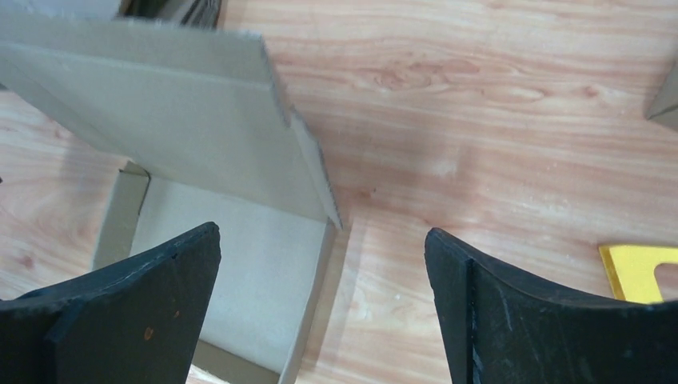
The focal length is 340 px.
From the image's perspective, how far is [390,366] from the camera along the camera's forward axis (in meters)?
0.264

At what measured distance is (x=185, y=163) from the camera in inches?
10.46

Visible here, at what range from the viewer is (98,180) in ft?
1.158

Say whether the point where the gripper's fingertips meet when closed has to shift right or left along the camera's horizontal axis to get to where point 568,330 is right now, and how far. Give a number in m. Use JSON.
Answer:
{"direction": "right", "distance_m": 0.044}

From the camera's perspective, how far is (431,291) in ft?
0.863

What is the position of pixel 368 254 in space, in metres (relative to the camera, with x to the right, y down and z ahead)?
(0.027, 0.052, 0.277)

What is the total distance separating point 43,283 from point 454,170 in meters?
0.425

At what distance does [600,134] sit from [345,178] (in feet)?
0.626

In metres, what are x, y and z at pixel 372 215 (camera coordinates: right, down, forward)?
(0.030, 0.021, 0.280)

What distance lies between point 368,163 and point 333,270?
93mm

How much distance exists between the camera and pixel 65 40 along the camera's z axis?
15.7 cm

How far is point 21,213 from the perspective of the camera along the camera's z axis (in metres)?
0.374

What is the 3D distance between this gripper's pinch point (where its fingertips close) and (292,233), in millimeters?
151

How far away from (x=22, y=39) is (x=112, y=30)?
74mm

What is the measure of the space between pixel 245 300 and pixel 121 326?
0.748ft

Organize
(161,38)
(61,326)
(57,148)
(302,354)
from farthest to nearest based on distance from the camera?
(57,148) > (302,354) > (161,38) > (61,326)

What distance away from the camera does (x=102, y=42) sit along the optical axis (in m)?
0.149

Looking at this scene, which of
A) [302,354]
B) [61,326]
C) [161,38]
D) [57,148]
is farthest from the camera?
[57,148]

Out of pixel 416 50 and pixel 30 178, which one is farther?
pixel 30 178

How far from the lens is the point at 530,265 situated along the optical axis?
0.814 feet

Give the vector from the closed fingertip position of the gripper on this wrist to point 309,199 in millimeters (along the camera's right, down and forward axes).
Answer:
(-13, -11, 99)

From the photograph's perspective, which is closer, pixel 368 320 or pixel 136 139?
pixel 136 139

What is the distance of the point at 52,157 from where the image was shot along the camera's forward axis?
372mm

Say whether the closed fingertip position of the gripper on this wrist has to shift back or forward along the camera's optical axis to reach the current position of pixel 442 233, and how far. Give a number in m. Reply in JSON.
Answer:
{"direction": "back", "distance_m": 0.021}

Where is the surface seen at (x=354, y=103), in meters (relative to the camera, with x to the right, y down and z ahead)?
(0.016, -0.074, 0.294)

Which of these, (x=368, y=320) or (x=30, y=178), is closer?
(x=368, y=320)

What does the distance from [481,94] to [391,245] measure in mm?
138
